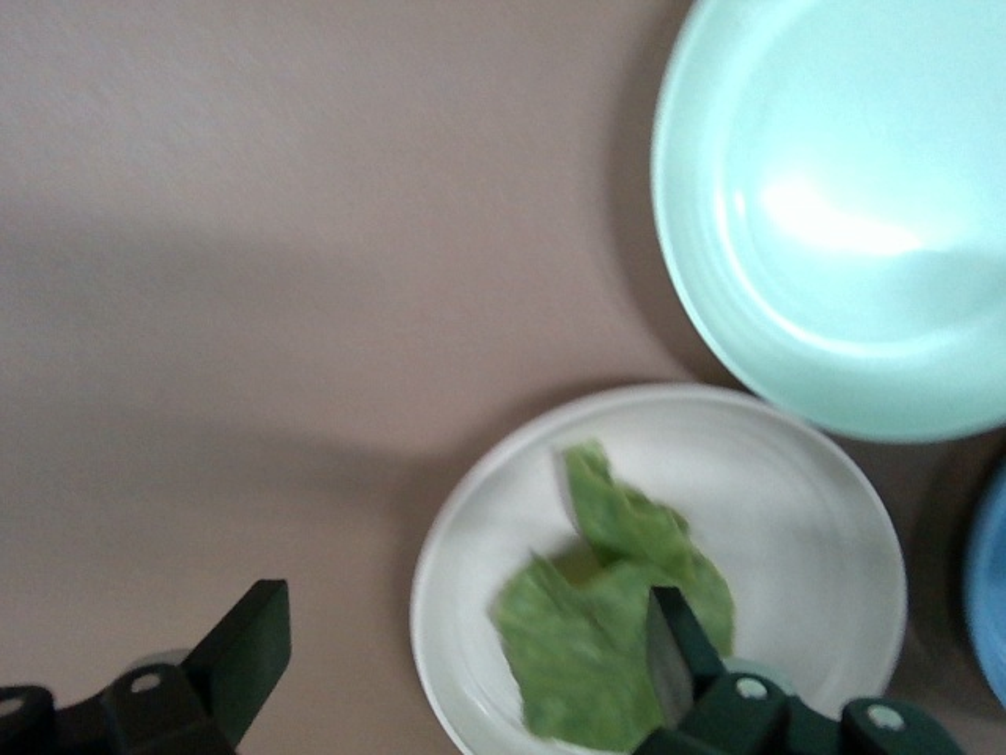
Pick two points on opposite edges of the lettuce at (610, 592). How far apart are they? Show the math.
Physical span: about 10.4 cm
Opposite edges: (521, 689), (682, 516)
Span in the image = sqrt((682 - 521)^2 + (689 - 516)^2) = 236 px
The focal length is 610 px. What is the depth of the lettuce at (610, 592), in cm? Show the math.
Distance from the camera = focal length * physical span / span in the image = 610 * 10.4 / 236 = 26.9 cm
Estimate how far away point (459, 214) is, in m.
0.233
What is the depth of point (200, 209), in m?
0.231
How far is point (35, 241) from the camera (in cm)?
23.2
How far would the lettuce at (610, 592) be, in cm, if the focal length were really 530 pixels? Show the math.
Distance from the camera = focal length * physical span / span in the image = 530 * 10.4 / 236 = 23.4 cm
